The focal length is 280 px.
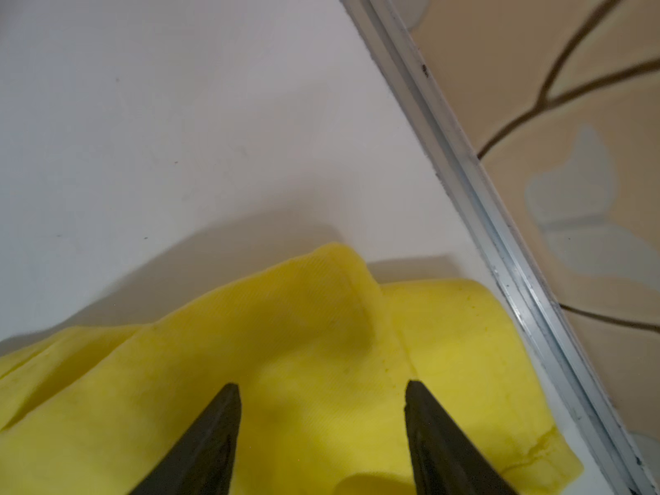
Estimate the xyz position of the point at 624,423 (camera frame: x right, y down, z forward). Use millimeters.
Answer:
(231, 129, 231)

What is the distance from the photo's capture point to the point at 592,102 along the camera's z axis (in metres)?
0.152

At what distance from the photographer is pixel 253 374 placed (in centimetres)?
11.7

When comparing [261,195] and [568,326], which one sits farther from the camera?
[568,326]

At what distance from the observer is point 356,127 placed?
156 millimetres

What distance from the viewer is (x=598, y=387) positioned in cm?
22.9

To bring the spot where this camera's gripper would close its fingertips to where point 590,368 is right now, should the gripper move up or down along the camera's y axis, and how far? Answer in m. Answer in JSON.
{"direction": "down", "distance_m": 0.040}

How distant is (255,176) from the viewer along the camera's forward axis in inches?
5.62

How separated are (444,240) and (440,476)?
110 mm

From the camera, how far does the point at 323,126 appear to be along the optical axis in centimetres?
15.2

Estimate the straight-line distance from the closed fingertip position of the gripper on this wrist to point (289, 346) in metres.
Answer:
0.029

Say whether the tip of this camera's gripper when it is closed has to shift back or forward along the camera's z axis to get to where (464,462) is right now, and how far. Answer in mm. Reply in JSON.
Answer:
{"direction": "back", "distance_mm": 29}

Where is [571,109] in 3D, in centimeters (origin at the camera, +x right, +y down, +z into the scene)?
(13.5, -7.2, 16.1)

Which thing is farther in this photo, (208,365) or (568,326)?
(568,326)

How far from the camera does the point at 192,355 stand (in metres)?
0.112

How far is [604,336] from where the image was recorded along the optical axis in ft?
0.691

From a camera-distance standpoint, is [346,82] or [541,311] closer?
[346,82]

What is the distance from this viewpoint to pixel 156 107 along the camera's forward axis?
5.33 inches

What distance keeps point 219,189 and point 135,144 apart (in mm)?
45

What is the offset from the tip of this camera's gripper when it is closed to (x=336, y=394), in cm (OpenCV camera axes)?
(0.7, 1.1, 2.7)

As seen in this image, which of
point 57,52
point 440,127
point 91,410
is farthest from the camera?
point 440,127

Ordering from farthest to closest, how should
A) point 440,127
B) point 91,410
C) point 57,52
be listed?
1. point 440,127
2. point 57,52
3. point 91,410

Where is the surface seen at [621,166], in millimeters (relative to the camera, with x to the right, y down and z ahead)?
(156, -41, 155)

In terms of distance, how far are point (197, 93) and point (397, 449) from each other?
7.55 inches

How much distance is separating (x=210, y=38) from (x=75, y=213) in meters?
0.107

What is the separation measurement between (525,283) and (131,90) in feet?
0.933

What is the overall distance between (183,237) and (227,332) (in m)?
0.052
